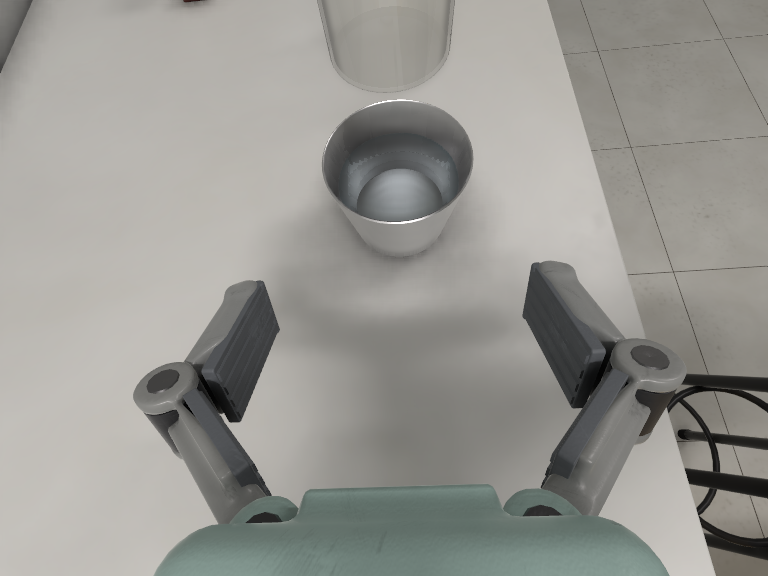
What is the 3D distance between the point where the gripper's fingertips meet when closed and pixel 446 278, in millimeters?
98

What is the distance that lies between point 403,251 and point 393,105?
84 millimetres

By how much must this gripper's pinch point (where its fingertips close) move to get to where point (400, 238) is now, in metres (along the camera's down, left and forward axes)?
(-0.031, -0.004, 0.061)

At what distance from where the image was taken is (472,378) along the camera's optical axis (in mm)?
205

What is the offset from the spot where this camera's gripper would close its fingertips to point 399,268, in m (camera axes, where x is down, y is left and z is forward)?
(-0.016, -0.005, 0.096)

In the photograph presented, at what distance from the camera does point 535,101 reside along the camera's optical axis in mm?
270

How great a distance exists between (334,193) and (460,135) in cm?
7.5

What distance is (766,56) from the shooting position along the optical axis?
4.649 ft

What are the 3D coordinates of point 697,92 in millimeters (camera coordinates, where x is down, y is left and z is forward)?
(-759, -1216, 1383)

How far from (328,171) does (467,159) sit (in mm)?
75

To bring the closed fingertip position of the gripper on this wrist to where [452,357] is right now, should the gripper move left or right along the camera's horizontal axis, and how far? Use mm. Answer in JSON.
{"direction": "right", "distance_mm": 35}

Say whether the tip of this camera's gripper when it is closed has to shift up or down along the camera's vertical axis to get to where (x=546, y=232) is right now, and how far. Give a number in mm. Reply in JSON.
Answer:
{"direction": "up", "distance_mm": 40}

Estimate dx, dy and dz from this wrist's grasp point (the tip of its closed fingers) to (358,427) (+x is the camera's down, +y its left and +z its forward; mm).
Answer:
(75, 19, 65)

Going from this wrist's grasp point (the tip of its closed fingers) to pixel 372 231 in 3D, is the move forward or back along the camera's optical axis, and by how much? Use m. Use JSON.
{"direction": "forward", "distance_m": 0.057}

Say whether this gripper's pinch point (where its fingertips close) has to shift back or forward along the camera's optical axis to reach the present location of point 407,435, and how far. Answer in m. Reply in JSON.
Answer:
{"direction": "forward", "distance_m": 0.061}

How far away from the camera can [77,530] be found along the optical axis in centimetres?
19.4

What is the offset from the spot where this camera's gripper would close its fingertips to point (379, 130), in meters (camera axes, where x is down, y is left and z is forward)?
(-0.099, 0.008, 0.080)

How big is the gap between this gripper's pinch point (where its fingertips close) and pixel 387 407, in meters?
0.093

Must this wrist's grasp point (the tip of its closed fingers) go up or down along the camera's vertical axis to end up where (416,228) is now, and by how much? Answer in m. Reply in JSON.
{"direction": "up", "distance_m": 0.034}

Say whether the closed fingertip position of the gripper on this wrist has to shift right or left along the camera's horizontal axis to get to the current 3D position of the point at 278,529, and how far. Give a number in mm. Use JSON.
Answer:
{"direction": "left", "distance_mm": 20}
